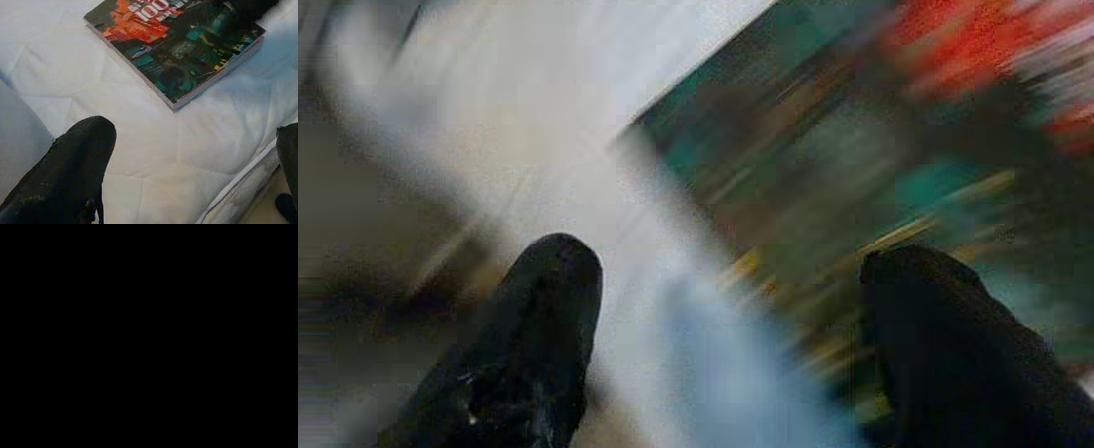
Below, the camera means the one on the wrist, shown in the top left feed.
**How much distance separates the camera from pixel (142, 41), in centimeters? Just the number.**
33.6

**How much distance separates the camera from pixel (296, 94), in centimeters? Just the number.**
32.2

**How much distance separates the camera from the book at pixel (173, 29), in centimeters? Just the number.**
33.5

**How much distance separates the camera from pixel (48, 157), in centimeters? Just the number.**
7.4

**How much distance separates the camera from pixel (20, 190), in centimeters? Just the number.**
6.3

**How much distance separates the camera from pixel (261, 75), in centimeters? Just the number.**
31.0

